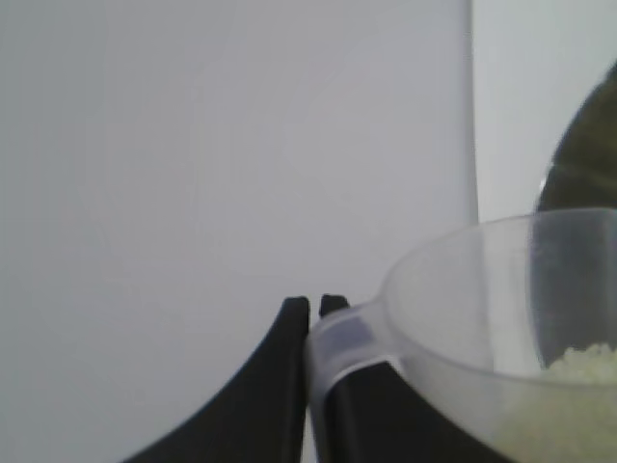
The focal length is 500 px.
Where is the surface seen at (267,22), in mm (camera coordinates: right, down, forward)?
(-42, -174, 443)

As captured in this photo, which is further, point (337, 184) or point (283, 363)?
point (337, 184)

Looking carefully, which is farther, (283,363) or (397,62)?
(397,62)

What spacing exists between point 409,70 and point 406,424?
42.7 cm

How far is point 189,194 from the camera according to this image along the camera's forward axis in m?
0.410

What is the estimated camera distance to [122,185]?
0.403 m

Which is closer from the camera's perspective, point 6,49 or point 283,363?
point 283,363

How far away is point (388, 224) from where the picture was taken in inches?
17.03

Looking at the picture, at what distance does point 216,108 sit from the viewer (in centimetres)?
42.5

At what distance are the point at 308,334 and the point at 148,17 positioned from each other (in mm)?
406

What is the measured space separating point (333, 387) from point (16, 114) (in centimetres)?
41.1

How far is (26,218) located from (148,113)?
127mm

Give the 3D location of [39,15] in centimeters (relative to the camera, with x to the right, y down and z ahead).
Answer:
(-23.0, -17.0, 42.1)

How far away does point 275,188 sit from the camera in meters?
0.419

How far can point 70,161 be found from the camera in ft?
1.312

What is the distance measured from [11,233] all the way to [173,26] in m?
0.216

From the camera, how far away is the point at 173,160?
0.412 metres

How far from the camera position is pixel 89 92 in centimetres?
40.9

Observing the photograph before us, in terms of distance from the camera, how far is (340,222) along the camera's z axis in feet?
1.385

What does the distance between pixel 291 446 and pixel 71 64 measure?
42.7 centimetres

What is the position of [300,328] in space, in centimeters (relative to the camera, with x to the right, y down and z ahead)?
(-0.3, 2.3, 10.3)
